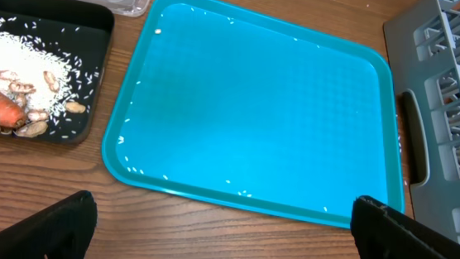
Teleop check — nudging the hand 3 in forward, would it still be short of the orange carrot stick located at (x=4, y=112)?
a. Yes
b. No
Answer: a
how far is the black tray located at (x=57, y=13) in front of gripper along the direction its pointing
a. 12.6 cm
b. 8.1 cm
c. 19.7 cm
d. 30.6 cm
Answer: d
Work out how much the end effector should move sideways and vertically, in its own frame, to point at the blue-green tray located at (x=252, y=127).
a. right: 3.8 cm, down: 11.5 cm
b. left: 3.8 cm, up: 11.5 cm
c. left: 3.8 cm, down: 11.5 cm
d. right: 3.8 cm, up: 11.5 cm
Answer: a
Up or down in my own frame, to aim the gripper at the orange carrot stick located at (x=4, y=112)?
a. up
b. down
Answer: b
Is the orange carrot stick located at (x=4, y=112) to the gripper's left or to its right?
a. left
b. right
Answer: a
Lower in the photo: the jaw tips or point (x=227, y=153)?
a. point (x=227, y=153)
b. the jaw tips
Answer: b
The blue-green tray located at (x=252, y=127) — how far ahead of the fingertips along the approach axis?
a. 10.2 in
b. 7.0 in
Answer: a
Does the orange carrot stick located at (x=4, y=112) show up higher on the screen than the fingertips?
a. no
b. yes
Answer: b
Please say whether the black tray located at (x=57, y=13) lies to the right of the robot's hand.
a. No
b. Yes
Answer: a
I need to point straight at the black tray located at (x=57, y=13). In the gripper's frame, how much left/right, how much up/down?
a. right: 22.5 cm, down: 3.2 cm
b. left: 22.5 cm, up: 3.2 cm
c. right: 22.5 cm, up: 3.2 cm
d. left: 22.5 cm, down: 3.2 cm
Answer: b
